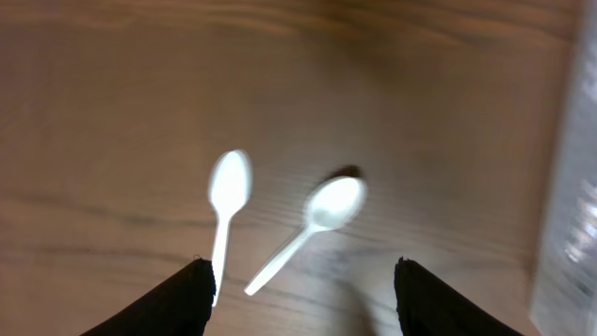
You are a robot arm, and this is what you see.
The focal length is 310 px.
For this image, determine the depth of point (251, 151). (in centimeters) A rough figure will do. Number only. 29
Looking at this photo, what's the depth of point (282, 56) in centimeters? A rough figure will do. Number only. 27
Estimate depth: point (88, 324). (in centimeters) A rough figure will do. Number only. 36
